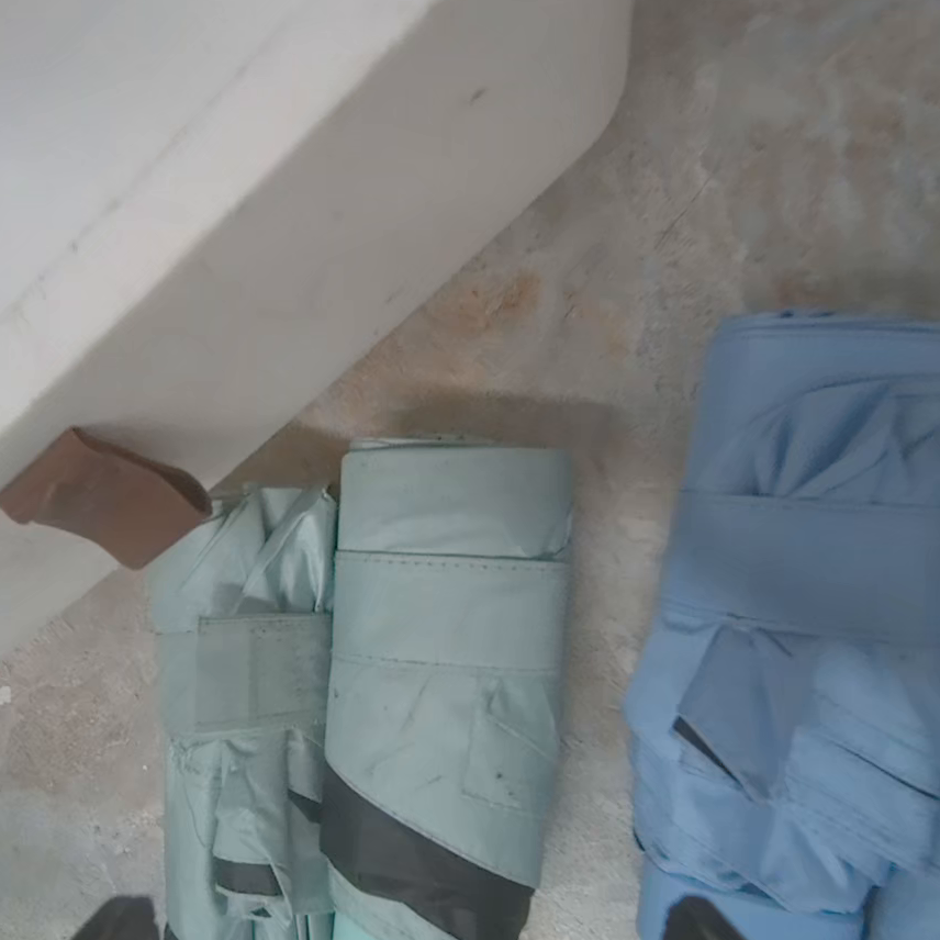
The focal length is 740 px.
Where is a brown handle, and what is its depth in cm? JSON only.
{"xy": [99, 491], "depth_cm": 13.5}
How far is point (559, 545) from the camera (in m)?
0.208
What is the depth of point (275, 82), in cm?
10.5
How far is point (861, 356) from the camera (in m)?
0.174
